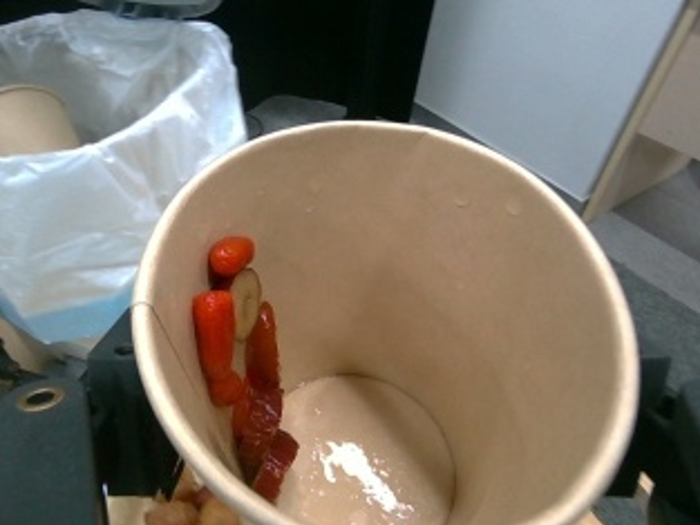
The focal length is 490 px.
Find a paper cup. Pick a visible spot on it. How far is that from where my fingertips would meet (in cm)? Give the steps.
Where the fingertips would meet: pixel (349, 296), depth ≈ 11.2 cm
Paper cup: pixel (457, 338), depth ≈ 12.7 cm
Forward = object depth - fingertip depth = 12.7 - 11.2 = 1.5 cm
Right of the fingertips ≈ 2.9 cm
Down from the fingertips ≈ 1.2 cm
Straight-line distance = √(forward² + right² + down²) = √(1.5² + 2.9² + 1.2²) = 3.5 cm
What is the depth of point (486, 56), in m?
1.58
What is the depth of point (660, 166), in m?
1.58
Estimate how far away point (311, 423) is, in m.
0.15
